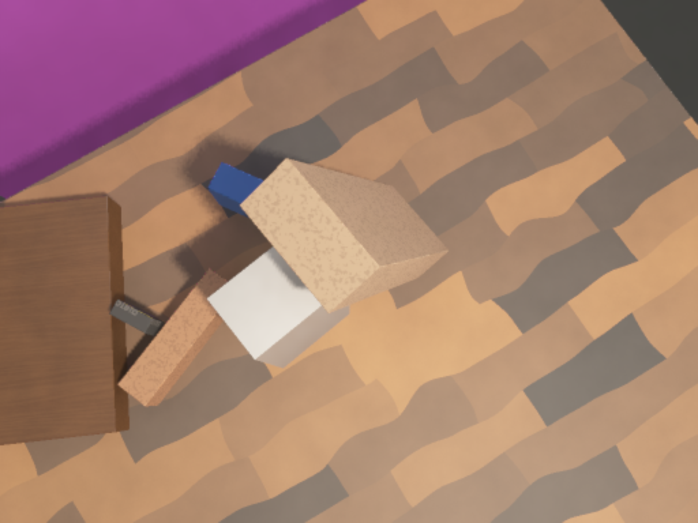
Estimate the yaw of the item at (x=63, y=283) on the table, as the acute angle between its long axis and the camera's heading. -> about 5 deg
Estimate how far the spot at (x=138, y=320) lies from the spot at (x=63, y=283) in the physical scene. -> about 81 mm
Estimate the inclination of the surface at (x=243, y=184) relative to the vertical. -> about 90 deg
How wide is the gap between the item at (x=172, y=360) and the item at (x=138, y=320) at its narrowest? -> about 4 mm
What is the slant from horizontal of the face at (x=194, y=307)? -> about 0 deg
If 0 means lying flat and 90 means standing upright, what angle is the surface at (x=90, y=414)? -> about 0 deg
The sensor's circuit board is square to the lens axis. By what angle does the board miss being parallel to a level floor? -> about 12 deg
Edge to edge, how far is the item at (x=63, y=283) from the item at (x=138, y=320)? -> about 4 mm
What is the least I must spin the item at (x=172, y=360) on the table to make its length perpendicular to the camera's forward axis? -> about 54 deg
